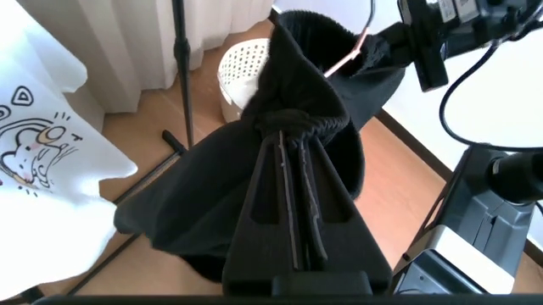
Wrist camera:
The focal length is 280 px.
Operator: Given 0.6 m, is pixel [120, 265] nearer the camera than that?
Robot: no
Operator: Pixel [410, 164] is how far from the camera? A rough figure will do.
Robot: 1.6 m
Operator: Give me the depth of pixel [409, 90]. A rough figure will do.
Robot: 1.4 m
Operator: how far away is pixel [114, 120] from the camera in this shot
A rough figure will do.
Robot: 1.3 m
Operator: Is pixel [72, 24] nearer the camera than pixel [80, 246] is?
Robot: no
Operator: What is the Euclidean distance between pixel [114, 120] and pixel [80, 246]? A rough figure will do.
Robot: 0.8 m
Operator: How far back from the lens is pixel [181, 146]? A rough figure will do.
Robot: 1.3 m
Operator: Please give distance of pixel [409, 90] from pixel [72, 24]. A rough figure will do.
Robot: 1.4 m
